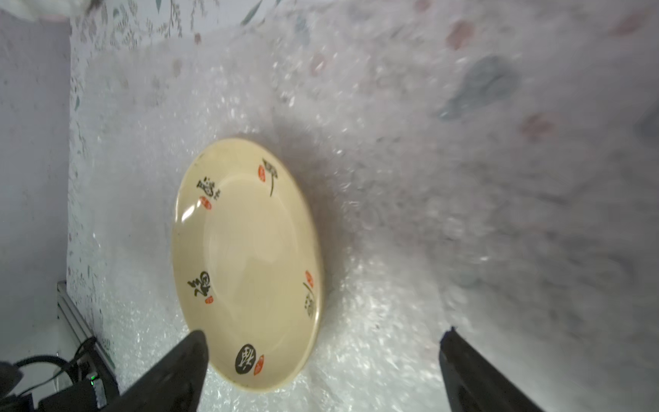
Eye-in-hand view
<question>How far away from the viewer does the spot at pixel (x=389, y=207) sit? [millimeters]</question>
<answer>136 mm, roughly.</answer>
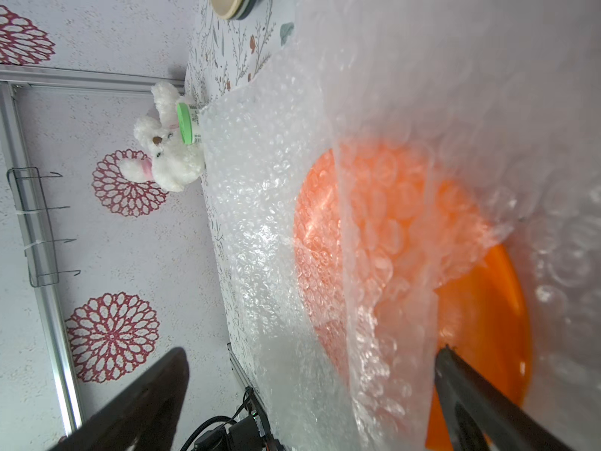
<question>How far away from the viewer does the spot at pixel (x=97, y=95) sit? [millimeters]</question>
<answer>667 mm, roughly.</answer>
